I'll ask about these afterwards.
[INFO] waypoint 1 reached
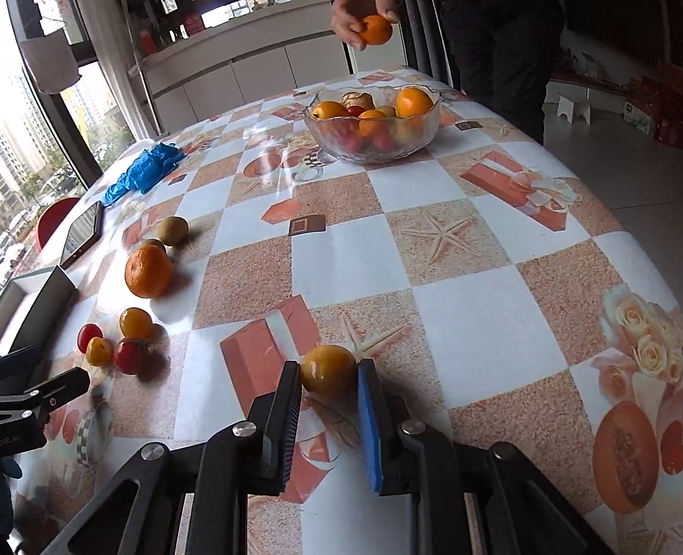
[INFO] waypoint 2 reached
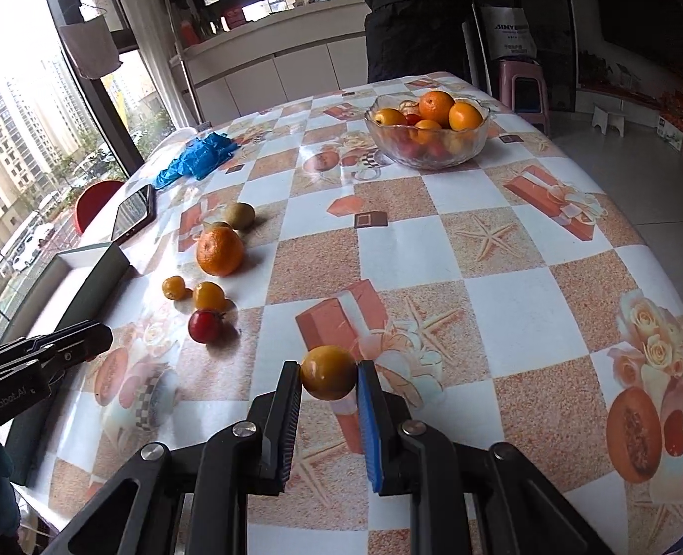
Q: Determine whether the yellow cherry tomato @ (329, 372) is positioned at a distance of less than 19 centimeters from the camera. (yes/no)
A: yes
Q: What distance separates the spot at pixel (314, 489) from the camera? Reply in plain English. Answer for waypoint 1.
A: By my estimate, the spot at pixel (314, 489) is 9.8 centimeters from the camera.
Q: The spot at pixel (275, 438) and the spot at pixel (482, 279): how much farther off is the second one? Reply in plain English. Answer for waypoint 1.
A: The distance from the camera to the spot at pixel (482, 279) exceeds that to the spot at pixel (275, 438) by 8.0 centimeters.
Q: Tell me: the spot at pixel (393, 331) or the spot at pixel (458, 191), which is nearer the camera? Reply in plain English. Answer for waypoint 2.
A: Of the spot at pixel (393, 331) and the spot at pixel (458, 191), nearest the camera position is the spot at pixel (393, 331).
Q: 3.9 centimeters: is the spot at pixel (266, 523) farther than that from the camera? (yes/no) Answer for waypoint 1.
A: yes
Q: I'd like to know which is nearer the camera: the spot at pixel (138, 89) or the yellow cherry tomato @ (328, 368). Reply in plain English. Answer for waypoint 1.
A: The spot at pixel (138, 89) and the yellow cherry tomato @ (328, 368) differ in depth, and the closer of them is the yellow cherry tomato @ (328, 368).
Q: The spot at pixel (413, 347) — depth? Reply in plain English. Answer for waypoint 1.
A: The spot at pixel (413, 347) lies at roughly 13.3 centimeters from the camera.
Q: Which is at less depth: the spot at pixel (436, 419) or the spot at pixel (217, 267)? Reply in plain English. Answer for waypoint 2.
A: Between the spot at pixel (217, 267) and the spot at pixel (436, 419), the nearer to the camera turns out to be the spot at pixel (436, 419).
